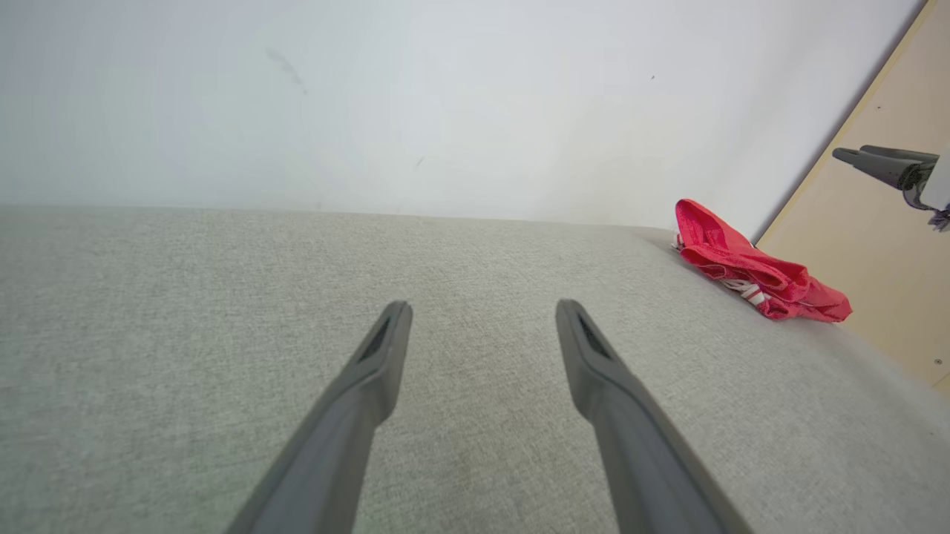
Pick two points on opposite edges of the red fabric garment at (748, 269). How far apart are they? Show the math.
Physical size ≈ 19.8 cm
Opposite edges: (679, 228), (835, 321)
Size in the image = √((835 − 679)² + (321 − 228)²) = 182 px
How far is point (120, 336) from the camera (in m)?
0.132
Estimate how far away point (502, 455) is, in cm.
13.3
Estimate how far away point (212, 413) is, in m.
0.116
